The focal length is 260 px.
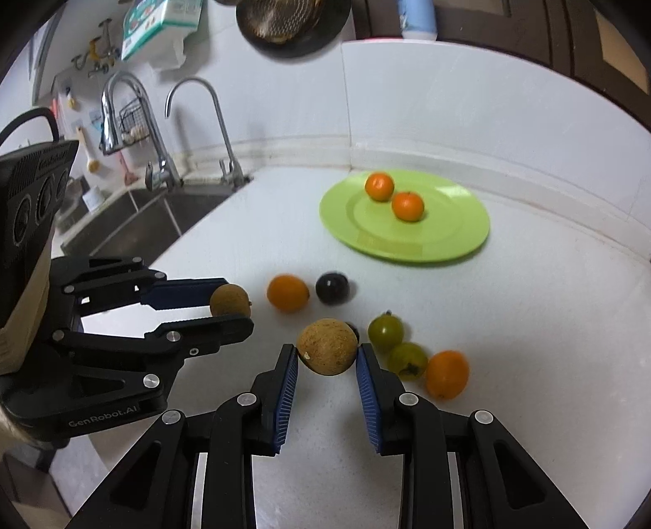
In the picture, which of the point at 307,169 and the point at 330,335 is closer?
the point at 330,335

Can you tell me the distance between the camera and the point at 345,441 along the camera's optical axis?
13.7cm

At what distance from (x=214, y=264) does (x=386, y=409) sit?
27.4cm

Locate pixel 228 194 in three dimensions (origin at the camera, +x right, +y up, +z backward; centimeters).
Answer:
(-19.7, 14.5, -48.3)

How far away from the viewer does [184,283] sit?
0.444 feet

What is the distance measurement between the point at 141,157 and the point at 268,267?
913mm

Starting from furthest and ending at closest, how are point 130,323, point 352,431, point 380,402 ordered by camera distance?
point 130,323
point 352,431
point 380,402

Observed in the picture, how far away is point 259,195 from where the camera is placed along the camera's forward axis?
0.421 meters

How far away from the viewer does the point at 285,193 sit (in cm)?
40.9

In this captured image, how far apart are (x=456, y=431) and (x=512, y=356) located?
15.1 cm

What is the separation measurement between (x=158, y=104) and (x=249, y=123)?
0.375 meters

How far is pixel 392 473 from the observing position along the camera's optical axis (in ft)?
0.379

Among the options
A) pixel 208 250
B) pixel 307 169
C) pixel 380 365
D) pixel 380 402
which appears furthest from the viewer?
pixel 307 169

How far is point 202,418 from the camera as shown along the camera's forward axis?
0.066 m

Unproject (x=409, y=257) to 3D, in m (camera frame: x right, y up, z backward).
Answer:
(0.079, 0.007, -0.233)

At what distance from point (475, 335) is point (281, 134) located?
1.630ft

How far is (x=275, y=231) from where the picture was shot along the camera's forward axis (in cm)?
32.5

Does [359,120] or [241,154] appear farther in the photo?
[241,154]

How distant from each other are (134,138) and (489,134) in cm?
92.1

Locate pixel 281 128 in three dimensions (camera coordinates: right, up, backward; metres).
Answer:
(-0.090, 0.282, -0.471)

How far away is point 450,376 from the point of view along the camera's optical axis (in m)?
0.137

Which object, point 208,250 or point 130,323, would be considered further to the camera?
point 208,250

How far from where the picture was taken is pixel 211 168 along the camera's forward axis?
602mm
